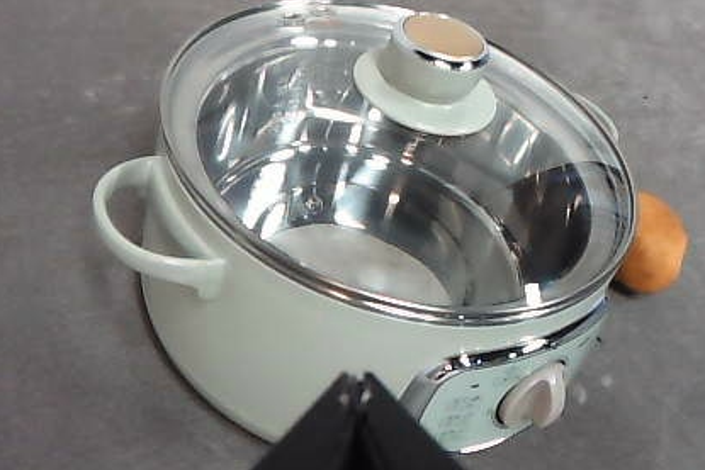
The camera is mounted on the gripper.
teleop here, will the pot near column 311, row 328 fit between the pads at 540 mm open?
yes
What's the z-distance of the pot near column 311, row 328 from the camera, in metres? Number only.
0.313
